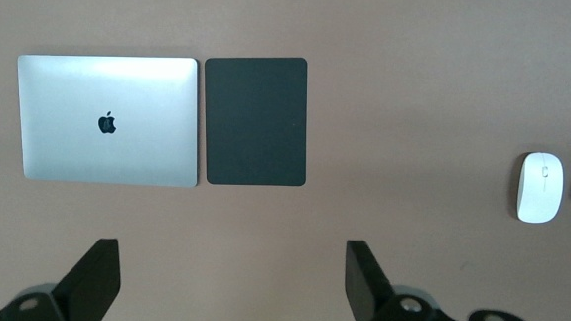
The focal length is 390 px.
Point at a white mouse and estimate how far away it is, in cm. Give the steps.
Pixel: (541, 175)
Edges: (540, 153), (540, 222)
Apparent size = 222 − 153 = 69 px
Physical size ≈ 10.9 cm
Depth = focal length × physical size / apparent size = 390 × 10.9 / 69 = 61.6 cm
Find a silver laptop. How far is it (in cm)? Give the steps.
Pixel: (106, 119)
Edges: (21, 119), (196, 122)
Apparent size = √((196 − 21)² + (122 − 119)²) = 175 px
Physical size ≈ 30.4 cm
Depth = focal length × physical size / apparent size = 390 × 30.4 / 175 = 67.7 cm
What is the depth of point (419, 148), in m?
0.61
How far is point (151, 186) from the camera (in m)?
0.65
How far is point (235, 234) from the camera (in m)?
0.65
